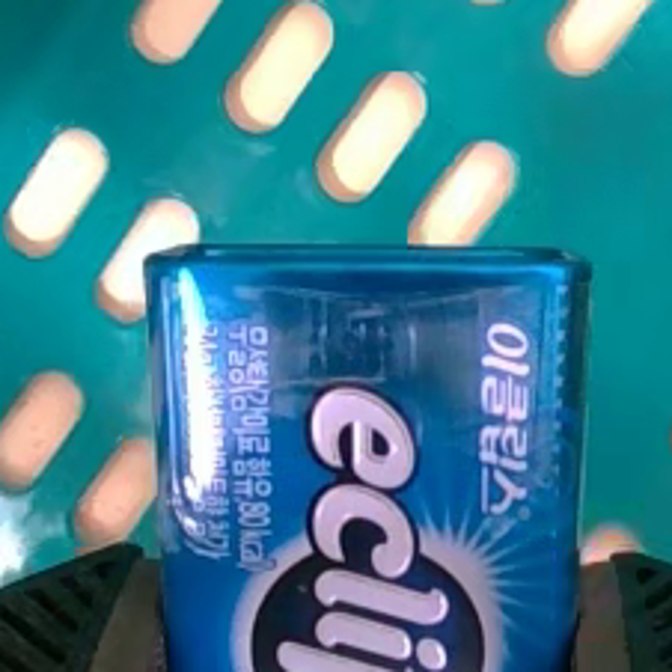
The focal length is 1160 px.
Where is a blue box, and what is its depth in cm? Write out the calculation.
Pixel: (367, 408)
Edges: (168, 636), (569, 636)
Apparent size = 569 - 168 = 401 px
Physical size ≈ 3.8 cm
Depth = focal length * physical size / apparent size = 1160 * 3.8 / 401 = 11.0 cm
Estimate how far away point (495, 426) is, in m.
0.105
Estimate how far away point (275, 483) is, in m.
0.105
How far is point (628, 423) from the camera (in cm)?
19.9
